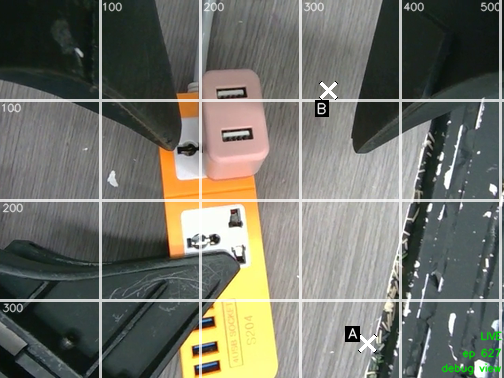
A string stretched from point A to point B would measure 16.4 centimeters.
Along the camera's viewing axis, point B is 21.5 centimeters out.
